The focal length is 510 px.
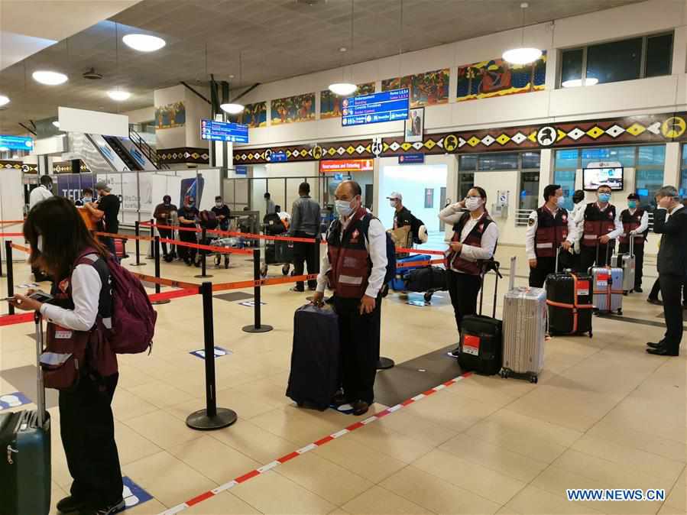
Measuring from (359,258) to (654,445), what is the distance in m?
2.25

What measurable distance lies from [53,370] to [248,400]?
193 cm

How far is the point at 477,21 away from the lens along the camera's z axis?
39.0ft

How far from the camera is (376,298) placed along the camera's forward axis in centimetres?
361

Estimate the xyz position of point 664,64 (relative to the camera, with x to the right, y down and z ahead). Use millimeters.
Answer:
(6612, -3975, 10484)

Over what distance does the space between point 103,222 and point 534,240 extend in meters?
7.09

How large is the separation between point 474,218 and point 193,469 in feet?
10.6

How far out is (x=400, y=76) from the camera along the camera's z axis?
14.8m

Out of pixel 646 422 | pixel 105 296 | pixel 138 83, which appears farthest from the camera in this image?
pixel 138 83

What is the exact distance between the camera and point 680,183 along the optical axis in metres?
10.3

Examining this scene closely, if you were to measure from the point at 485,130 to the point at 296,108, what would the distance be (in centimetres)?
731

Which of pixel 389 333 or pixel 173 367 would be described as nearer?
pixel 173 367

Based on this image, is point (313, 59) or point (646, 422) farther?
point (313, 59)

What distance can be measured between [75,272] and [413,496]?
1961mm

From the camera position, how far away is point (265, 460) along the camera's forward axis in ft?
9.85

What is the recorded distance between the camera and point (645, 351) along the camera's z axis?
5.30 meters

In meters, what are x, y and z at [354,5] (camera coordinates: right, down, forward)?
(0.25, -5.40, 10.92)

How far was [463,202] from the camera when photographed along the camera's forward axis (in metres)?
4.78

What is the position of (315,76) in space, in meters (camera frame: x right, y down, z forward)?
(-0.91, -6.01, 16.92)

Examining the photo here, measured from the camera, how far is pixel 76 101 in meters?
22.9

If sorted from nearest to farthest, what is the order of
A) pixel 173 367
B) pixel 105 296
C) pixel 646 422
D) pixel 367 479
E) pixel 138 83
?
pixel 105 296 → pixel 367 479 → pixel 646 422 → pixel 173 367 → pixel 138 83

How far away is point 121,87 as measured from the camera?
19.6m

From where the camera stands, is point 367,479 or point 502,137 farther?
point 502,137
